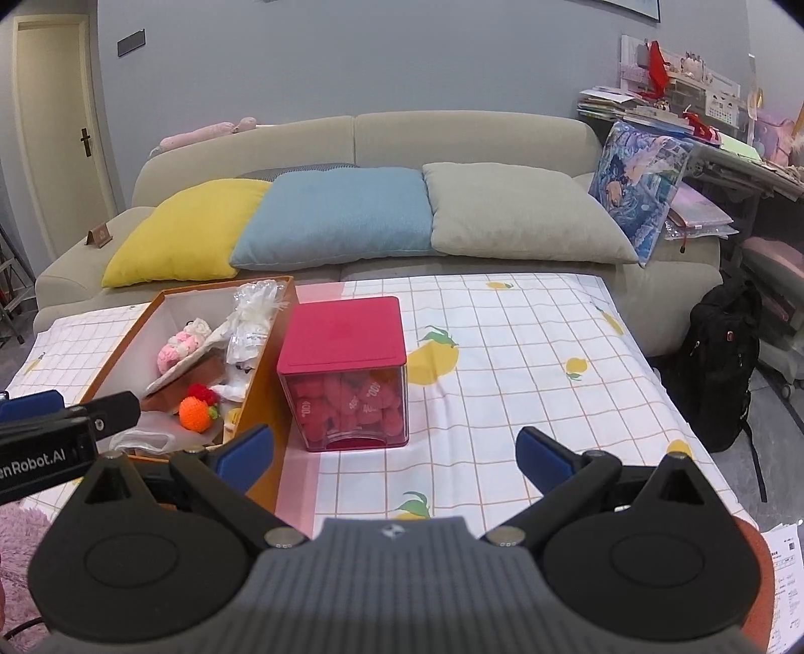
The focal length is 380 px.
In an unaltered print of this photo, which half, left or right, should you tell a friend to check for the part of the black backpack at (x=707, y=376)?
Right
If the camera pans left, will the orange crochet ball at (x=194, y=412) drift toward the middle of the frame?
Yes
